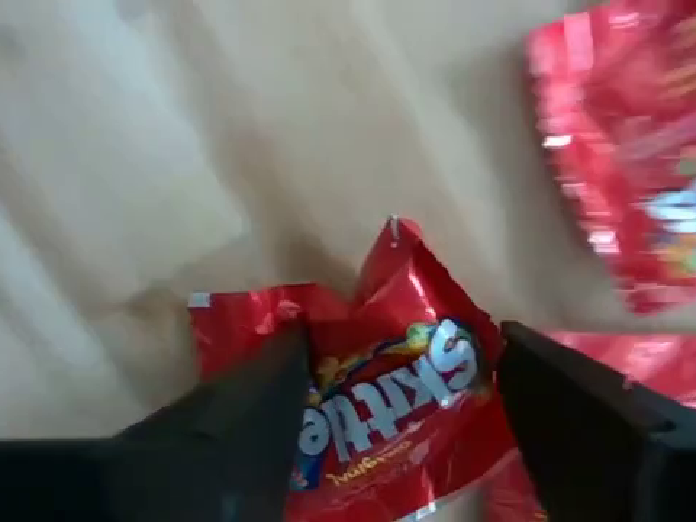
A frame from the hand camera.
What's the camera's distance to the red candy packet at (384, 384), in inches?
Roughly 3.7 in.

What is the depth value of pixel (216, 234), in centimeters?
Roughly 10.6 cm.

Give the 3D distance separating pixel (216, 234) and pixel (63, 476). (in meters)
Roughly 0.074 m.

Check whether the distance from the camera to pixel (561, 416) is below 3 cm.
Nope.

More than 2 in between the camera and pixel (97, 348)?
Yep.

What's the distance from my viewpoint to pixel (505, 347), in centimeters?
Roughly 9.7 cm.

